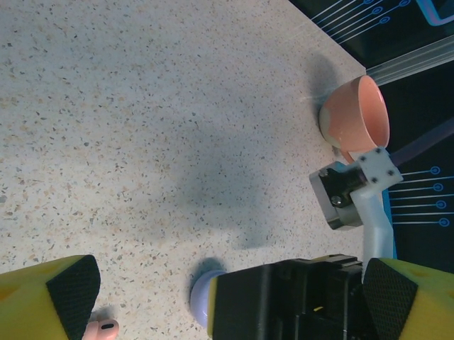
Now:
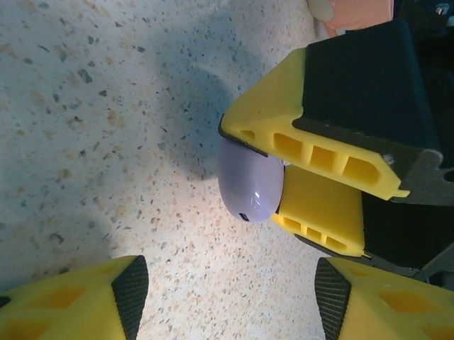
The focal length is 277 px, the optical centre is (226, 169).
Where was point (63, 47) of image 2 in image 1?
[196, 211]
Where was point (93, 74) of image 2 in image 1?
[204, 218]
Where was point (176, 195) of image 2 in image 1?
[234, 263]
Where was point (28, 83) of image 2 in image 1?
[187, 225]
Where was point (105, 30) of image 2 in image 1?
[208, 201]
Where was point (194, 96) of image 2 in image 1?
[242, 217]
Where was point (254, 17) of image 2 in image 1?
[278, 167]
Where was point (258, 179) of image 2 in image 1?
moved
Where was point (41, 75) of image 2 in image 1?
[190, 221]
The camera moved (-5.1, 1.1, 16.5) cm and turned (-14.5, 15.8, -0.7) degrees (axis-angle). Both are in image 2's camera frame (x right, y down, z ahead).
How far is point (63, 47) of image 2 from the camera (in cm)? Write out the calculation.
Same point in image 1: (196, 211)
Lens distortion: small
Without the rotation = (196, 211) rotated by (14.5, -15.8, 0.7) degrees = (114, 140)
Parallax in y = 140 - 47 = 93 px
Pixels from centre = 140 - 169 = -29 px
Depth = (focal length · move down - pixels from centre · move ahead) / parallax = (277 · 1.1 - (-29) · 16.5) / 93 = (304.7 - (-478.5)) / 93 = 783.2 / 93 = 8.4 cm
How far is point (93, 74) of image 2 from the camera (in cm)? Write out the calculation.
Same point in image 1: (204, 218)
Lens distortion: small
Without the rotation = (204, 218) rotated by (14.5, -15.8, 0.7) degrees = (124, 147)
Parallax in y = 147 - 74 = 73 px
Pixels from centre = 147 - 169 = -22 px
Depth = (focal length · move down - pixels from centre · move ahead) / parallax = (277 · 1.1 - (-22) · 16.5) / 73 = (304.7 - (-363)) / 73 = 667.7 / 73 = 9.1 cm
